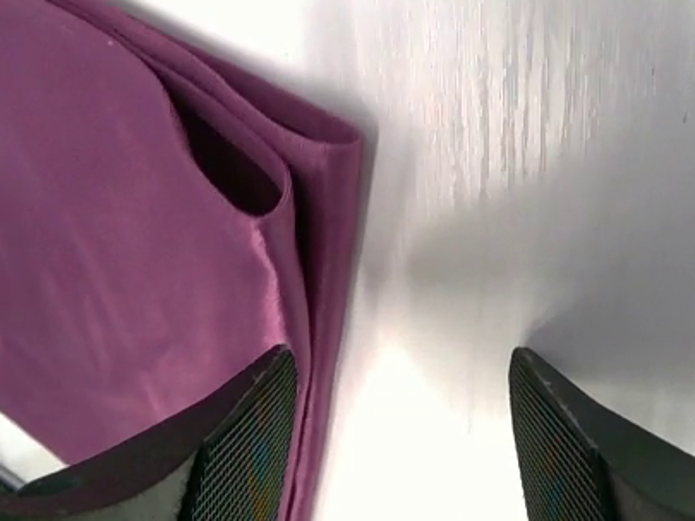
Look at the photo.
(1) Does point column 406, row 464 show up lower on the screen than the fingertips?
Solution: yes
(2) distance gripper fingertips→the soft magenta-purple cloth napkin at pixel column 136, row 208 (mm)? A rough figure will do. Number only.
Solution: 109
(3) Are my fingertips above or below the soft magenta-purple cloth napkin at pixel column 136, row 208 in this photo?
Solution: below
